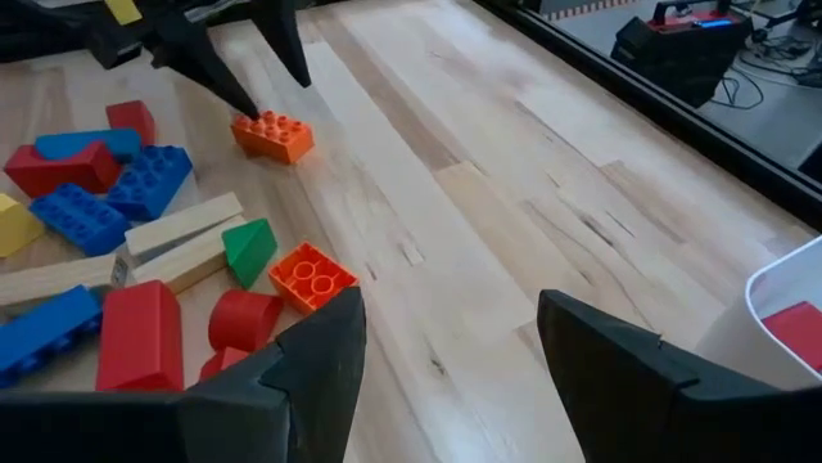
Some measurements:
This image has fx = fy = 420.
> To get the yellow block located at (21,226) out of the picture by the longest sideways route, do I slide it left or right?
right
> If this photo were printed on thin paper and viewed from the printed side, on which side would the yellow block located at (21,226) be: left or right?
left
